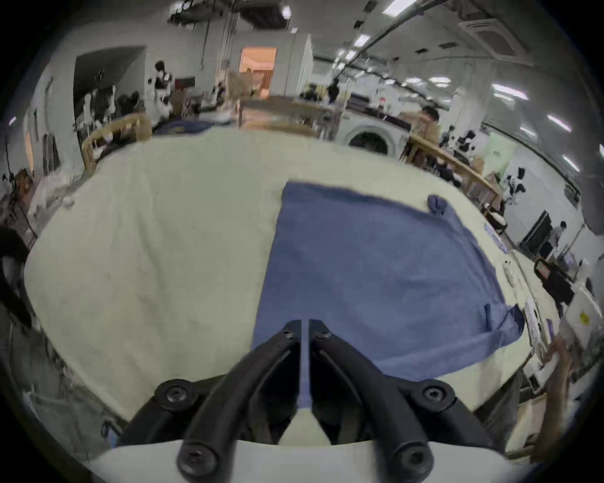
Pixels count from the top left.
Tell me how far into the scene pixel (401, 119) sits, measured from the camera.
(A) 25.3 inches
(B) 40.9 inches
B
hey which is further back, pixel (238, 196) or pixel (315, 314)
(A) pixel (238, 196)
(B) pixel (315, 314)
A
Compute the depth of pixel (455, 231) in camera coordinates.
(A) 36.0 inches
(B) 16.6 inches
B
